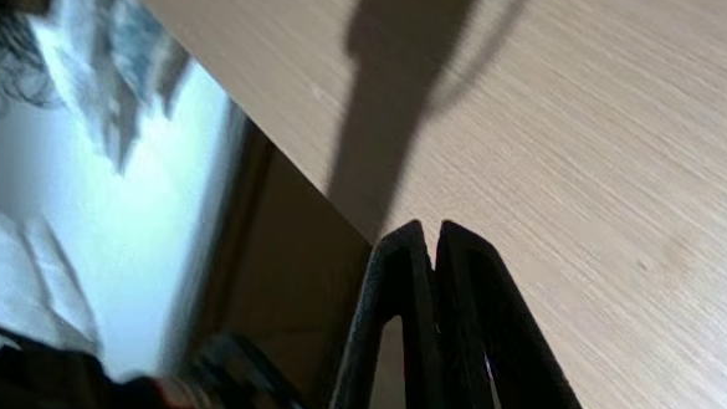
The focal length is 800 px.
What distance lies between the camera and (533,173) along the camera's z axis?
43.7 centimetres

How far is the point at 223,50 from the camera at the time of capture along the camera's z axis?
0.70 metres

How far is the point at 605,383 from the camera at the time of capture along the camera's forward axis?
40.0 cm

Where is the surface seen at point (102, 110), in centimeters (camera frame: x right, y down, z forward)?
(-44.7, -15.9, 140.3)

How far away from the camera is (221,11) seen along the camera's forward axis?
702mm

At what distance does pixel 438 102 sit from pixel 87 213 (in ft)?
4.16

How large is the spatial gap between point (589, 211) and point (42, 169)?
1589mm

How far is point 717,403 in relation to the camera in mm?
353

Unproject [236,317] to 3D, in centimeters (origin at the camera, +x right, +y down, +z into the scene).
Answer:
(-22.8, 20.8, 144.7)

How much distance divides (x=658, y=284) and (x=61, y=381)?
1.145ft

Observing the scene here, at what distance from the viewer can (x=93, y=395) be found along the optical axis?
496 mm

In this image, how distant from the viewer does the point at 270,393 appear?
0.59 m

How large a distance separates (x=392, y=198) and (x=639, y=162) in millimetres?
185

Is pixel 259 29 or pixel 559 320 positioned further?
pixel 259 29

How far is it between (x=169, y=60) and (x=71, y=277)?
0.64 m

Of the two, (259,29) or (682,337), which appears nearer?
(682,337)

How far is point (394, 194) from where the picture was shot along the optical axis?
52.9cm

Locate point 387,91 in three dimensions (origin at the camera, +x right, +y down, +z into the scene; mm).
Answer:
(16, -72, 533)

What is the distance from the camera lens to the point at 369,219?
0.55 m

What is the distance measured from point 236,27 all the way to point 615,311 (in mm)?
419
